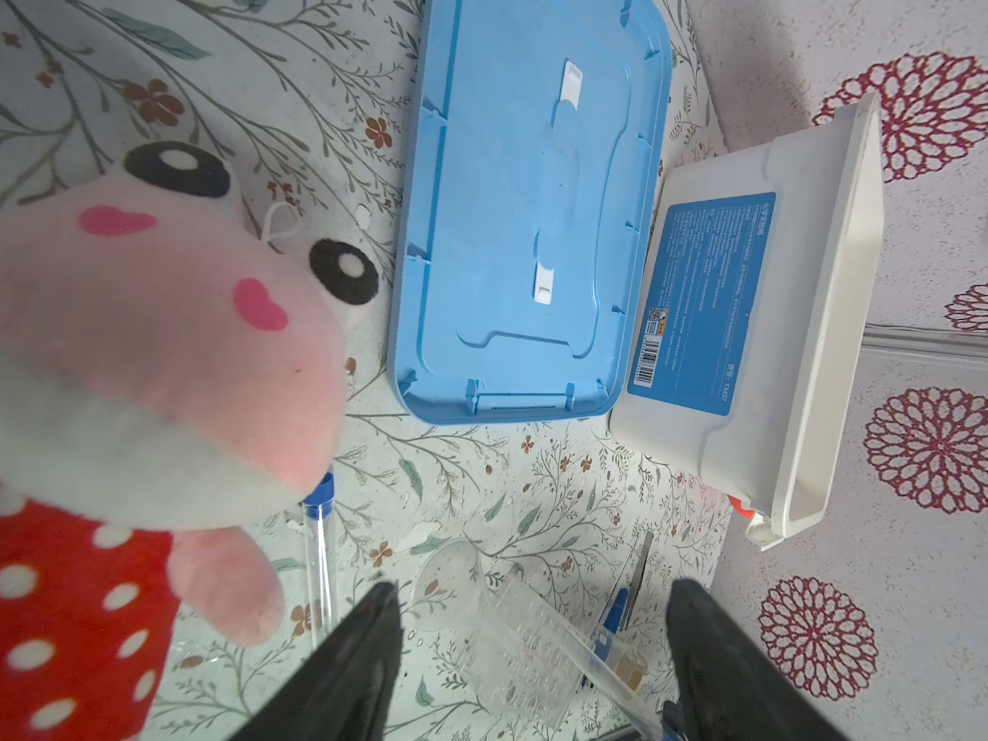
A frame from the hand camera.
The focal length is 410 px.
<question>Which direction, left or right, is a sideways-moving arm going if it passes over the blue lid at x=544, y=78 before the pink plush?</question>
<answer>left</answer>
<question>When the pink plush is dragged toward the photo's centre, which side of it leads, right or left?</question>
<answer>right</answer>
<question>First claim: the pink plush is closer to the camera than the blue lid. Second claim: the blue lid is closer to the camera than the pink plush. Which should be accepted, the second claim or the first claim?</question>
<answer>the first claim</answer>
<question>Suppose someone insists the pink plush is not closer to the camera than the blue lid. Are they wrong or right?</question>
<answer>wrong</answer>
